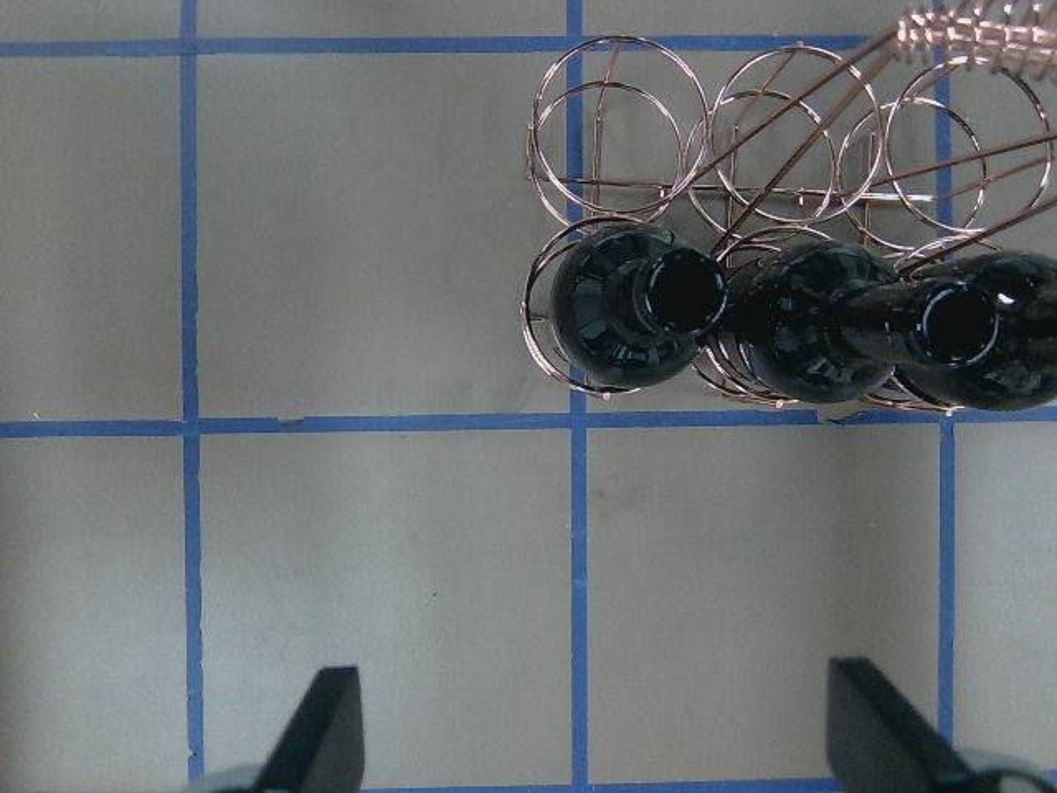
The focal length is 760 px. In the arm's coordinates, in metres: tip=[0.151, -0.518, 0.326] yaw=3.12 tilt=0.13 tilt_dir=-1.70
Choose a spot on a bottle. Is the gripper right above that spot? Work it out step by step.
Bottle: at (823, 318)
Spot straight below the gripper: (546, 507)
Offset right in the picture ~ 0.108 m
Offset up in the picture ~ 0.094 m
Picture right, in the arm's axes = (cos(yaw), sin(yaw)) = (cos(3.12), sin(3.12)) = (-1.000, 0.022)
Picture up, in the arm's axes = (-sin(yaw), cos(yaw)) = (-0.022, -1.000)
Move = offset right * picture right + offset up * picture up = 0.108 * (-1.000, 0.022) + 0.094 * (-0.022, -1.000) = (-0.110, -0.092) m
New position = tip + move = (0.151, -0.518) + (-0.110, -0.092) = (0.041, -0.610) m
Length of the move = sqrt((-0.110)**2 + (-0.092)**2) = 0.143 m
Lined up (within 0.02 m)? 0.143 >= 0.02, so no
